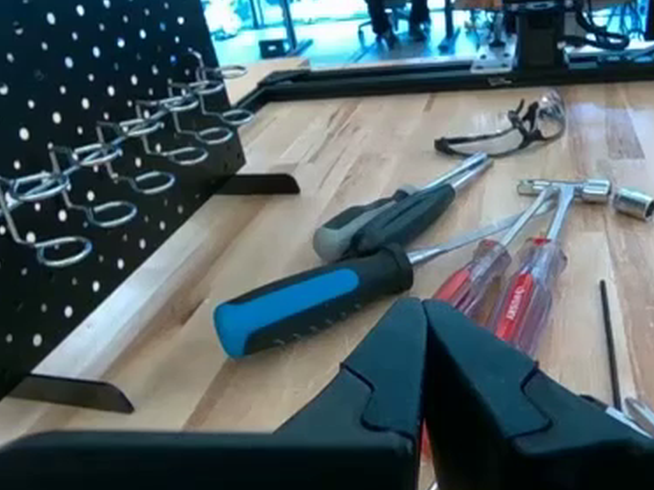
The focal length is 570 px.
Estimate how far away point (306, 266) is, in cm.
43.1
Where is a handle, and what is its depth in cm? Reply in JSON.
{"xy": [296, 306], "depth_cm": 33.0}
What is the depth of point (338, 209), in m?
0.50
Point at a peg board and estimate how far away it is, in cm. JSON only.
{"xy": [6, 18], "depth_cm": 30.0}
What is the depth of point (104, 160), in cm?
35.4
